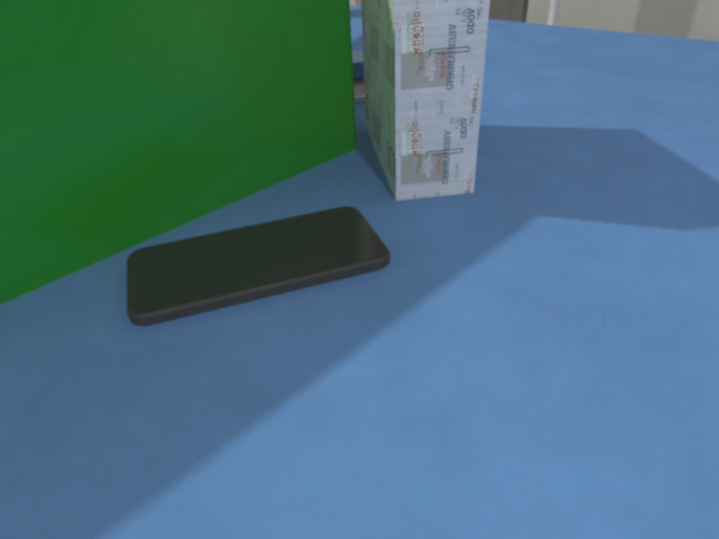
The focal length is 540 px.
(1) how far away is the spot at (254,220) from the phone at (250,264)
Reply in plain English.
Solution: That's roughly 6.7 cm.
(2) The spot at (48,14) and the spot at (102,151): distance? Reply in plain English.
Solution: Just about 7.2 cm.
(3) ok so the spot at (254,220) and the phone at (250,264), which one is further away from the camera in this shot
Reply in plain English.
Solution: The spot at (254,220).
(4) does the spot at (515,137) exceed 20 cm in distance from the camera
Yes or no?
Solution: yes
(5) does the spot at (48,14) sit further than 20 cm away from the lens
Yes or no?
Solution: yes
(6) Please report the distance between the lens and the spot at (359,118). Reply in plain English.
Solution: Maybe 52.5 cm.
